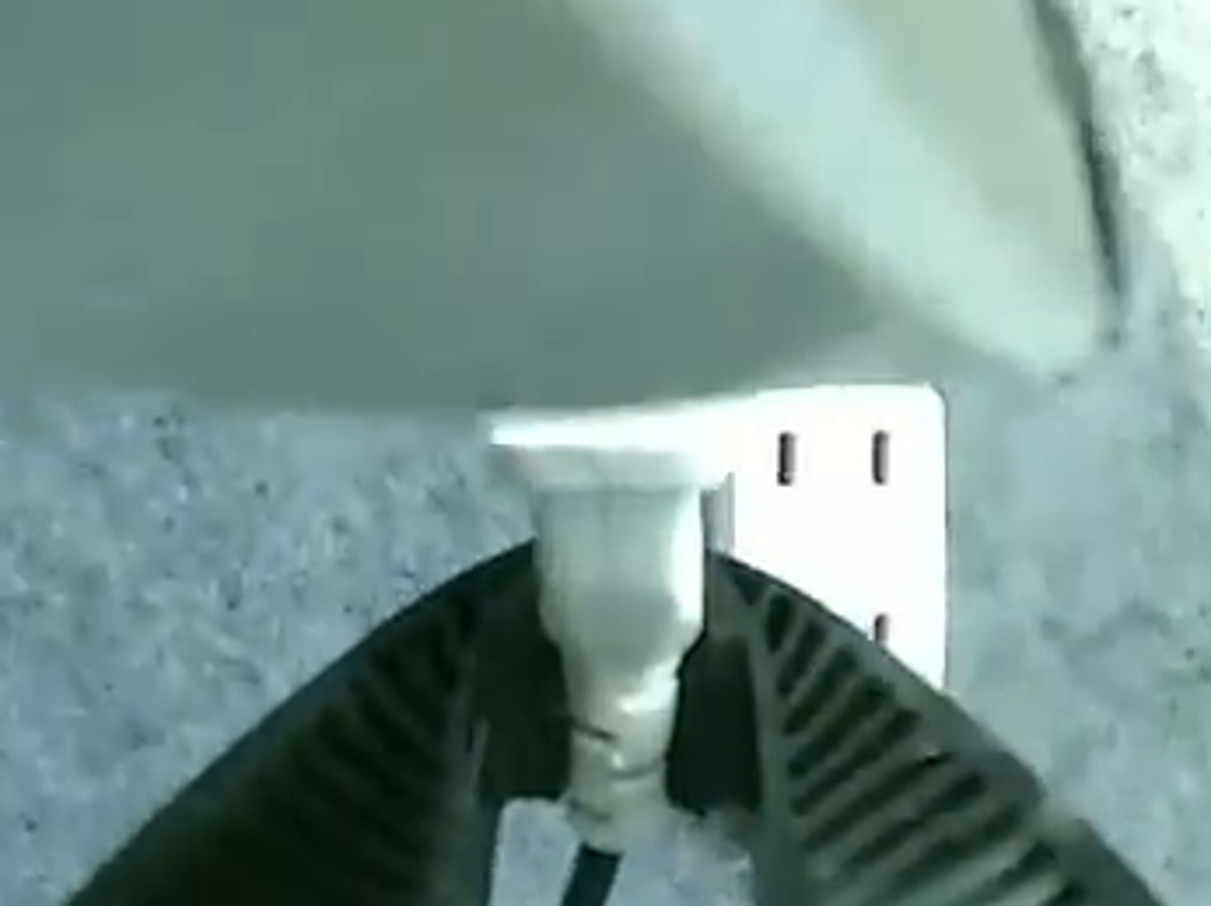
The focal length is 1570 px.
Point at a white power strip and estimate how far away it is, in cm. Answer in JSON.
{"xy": [834, 466], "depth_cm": 19.4}
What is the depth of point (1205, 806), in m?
0.22
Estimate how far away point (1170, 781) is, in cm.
21.6
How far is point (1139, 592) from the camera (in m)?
0.22
